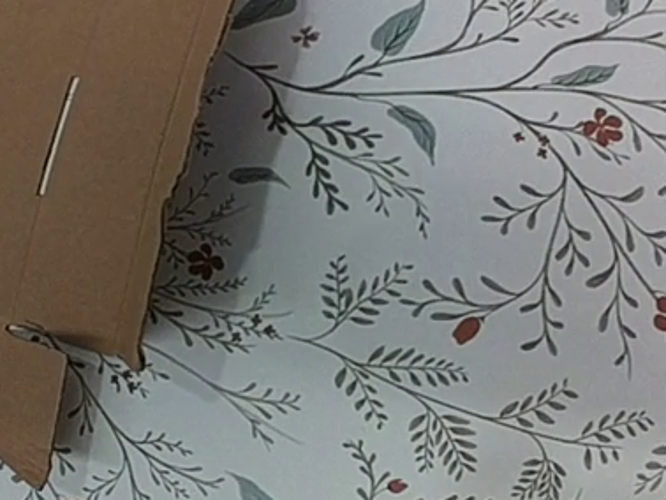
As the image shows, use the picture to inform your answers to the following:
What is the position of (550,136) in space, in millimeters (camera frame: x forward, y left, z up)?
(216, -83, 43)

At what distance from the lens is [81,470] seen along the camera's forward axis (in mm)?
221

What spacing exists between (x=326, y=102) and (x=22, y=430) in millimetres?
181

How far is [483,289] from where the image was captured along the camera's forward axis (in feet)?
0.689

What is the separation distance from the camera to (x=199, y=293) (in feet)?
0.746

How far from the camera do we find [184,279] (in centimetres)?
22.9

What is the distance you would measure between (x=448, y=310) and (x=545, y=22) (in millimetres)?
124

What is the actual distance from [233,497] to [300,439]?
3.5 cm

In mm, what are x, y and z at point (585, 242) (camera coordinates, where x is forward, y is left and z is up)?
(207, -92, 3)

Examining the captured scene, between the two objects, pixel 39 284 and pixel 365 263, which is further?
pixel 39 284

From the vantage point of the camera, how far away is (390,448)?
205mm

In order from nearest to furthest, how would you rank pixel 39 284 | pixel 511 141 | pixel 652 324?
1. pixel 652 324
2. pixel 511 141
3. pixel 39 284

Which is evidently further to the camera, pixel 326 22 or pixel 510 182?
pixel 326 22

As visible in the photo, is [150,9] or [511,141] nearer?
[511,141]

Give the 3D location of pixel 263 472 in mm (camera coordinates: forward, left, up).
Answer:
(210, 25, -82)

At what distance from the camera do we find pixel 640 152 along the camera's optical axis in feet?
0.686

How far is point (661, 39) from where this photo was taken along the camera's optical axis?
0.215 meters

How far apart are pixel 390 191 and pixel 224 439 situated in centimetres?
11.1

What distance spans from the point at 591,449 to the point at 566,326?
45mm

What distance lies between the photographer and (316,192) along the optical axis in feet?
0.745

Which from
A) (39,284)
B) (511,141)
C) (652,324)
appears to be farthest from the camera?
(39,284)

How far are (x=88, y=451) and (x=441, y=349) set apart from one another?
14.6cm

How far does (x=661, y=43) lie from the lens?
0.706ft
